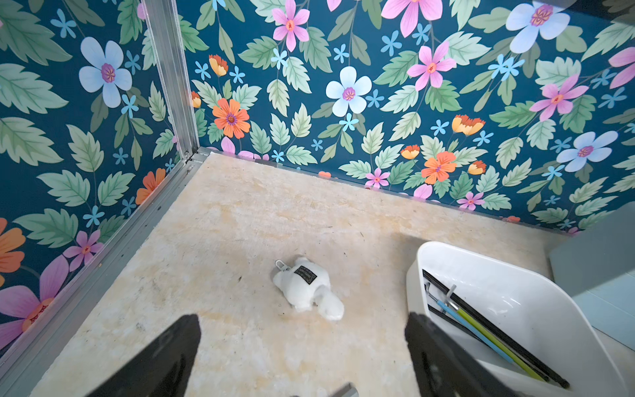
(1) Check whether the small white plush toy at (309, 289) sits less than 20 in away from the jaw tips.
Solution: Yes
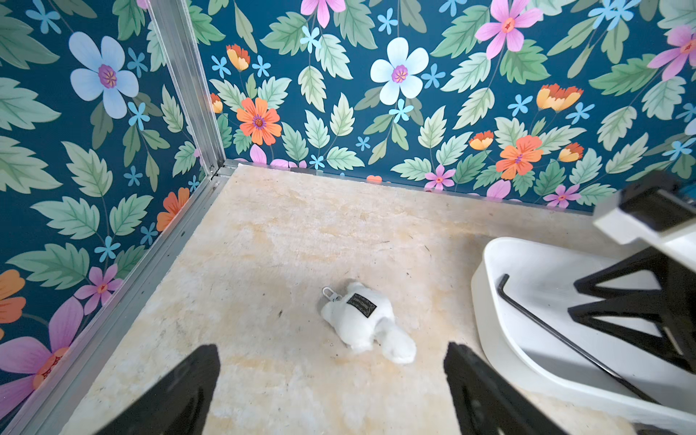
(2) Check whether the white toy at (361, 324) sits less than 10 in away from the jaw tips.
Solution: Yes
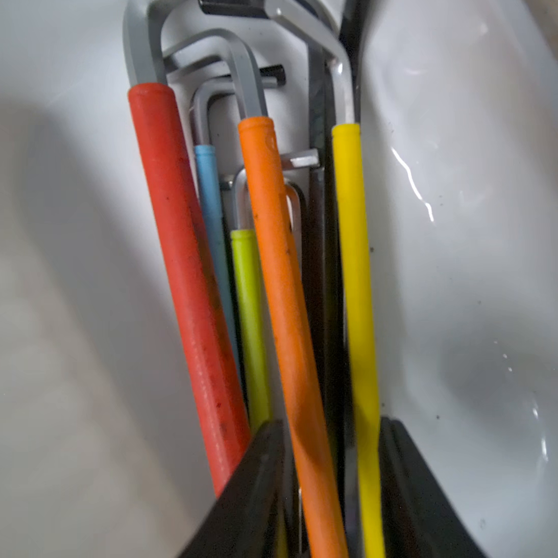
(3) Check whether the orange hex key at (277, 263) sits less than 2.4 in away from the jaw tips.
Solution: Yes
